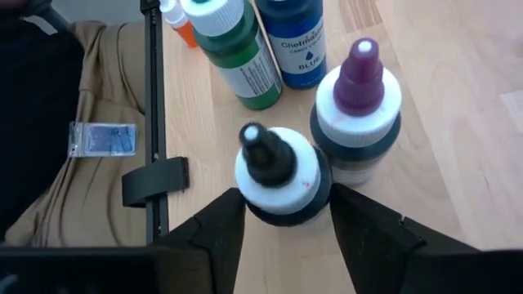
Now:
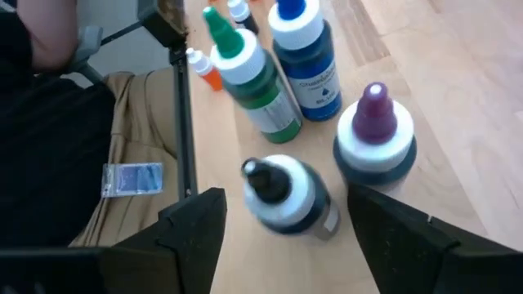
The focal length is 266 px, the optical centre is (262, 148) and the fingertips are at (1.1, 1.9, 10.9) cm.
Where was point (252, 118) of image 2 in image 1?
[226, 79]
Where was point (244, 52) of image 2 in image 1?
out of view
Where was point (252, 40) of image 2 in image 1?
out of view
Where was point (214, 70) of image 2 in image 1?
[189, 23]
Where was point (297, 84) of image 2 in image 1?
[278, 44]
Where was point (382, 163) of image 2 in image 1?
[361, 138]
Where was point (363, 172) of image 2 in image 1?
[340, 146]
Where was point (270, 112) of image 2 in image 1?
[247, 73]
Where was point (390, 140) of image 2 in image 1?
[373, 112]
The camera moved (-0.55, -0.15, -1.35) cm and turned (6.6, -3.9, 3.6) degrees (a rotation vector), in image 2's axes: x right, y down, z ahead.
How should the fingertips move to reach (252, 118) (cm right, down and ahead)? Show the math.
In image 1: (226, 79)
Lens distortion: small
With the camera's turn undone = (226, 79) rotated by (-6.6, 3.9, -3.6) degrees = (242, 113)
Disparity in x = 242 − 252 = -10 px
Pixels from centre = 242 − 262 = -20 px
Depth = (focal length × move right − pixels from centre × move ahead) / disparity = (266 × (-0.55) − (-20) × (-1.35)) / (-10) = (-146.3 − 27) / (-10) = -173.3 / (-10) = 17.3 cm
Right of the camera = (x − centre x) × depth / focal length = (252 − 262) × 17.3 / 266 = -0.7 cm
Down from the camera = (y − centre y) × depth / focal length = (118 − 148) × 17.3 / 266 = -2.0 cm
Offset = (right, down, depth) − fingertips = (-0.7, -2.0, 17.3) − (1.1, 1.9, 10.9) = (-1.8, -3.9, 6.4) cm
Would the fingertips close on that exact spot? no
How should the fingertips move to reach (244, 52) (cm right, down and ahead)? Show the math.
In image 1: out of view, so can't triangulate
Depth ≈ 13.8 cm
Right of the camera = (x − centre x) × depth / focal length = (244 − 262) × 13.8 / 266 = -0.9 cm
Down from the camera = (y − centre y) × depth / focal length = (52 − 148) × 13.8 / 266 = -5.0 cm
Offset = (right, down, depth) − fingertips = (-0.9, -5.0, 13.8) − (1.1, 1.9, 10.9) = (-2.0, -6.9, 2.9) cm
Would the fingertips close on that exact spot? no
